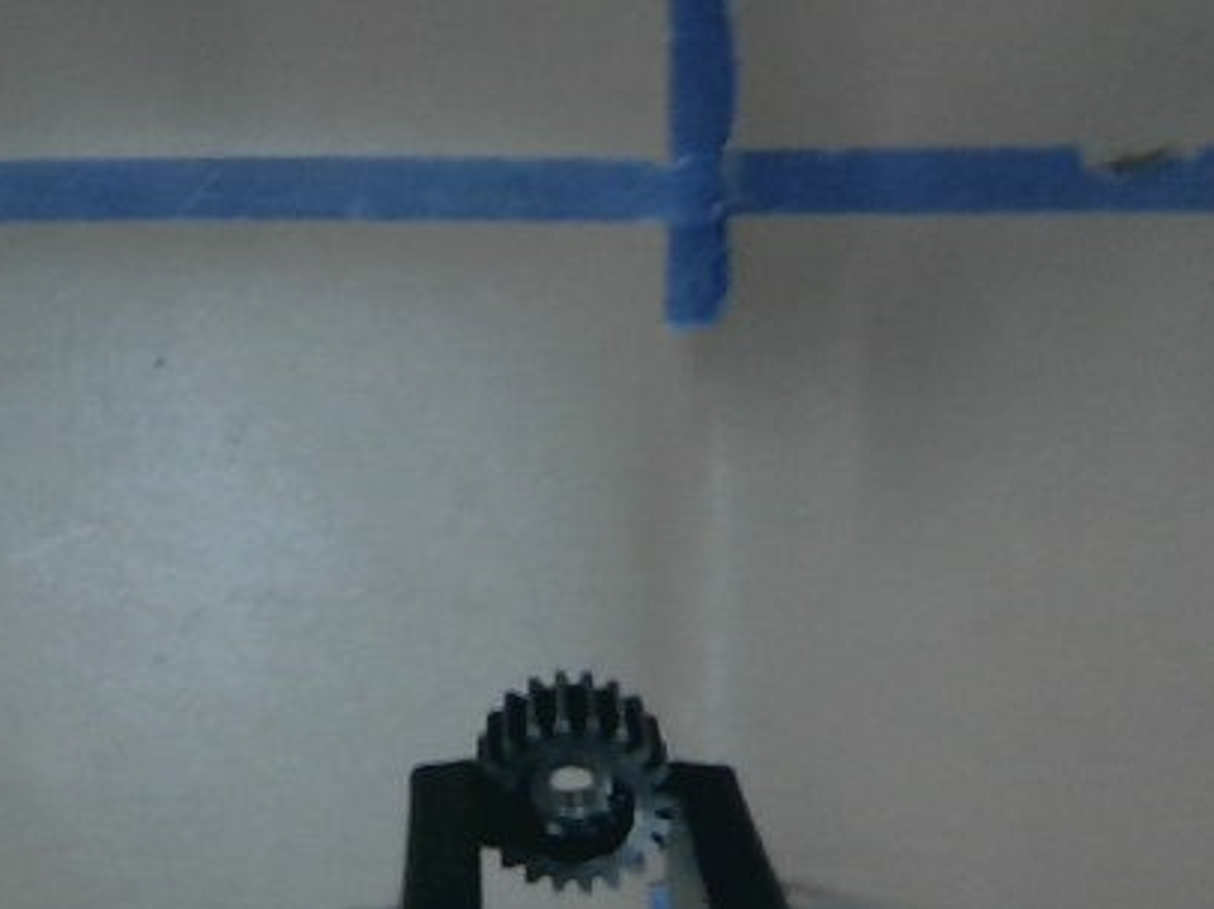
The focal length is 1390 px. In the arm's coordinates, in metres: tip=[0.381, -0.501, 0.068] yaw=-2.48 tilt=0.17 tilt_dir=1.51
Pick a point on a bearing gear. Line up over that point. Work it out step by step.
Bearing gear: at (572, 757)
Where the gripper would land: (571, 853)
Error right in the picture ~ 0.001 m
Error up in the picture ~ 0.017 m
Picture right, in the arm's axes = (cos(yaw), sin(yaw)) = (cos(-2.48), sin(-2.48)) = (-0.789, -0.614)
Picture up, in the arm's axes = (-sin(yaw), cos(yaw)) = (0.614, -0.789)
Move = error right * picture right + error up * picture up = 0.001 * (-0.789, -0.614) + 0.017 * (0.614, -0.789) = (0.010, -0.014) m
New position = tip + move = (0.381, -0.501) + (0.010, -0.014) = (0.391, -0.515) m
Distance to move = sqrt(0.010**2 + (-0.014)**2) = 0.017 m
Lined up to begin with (within 0.02 m)? 0.017 < 0.02, so yes
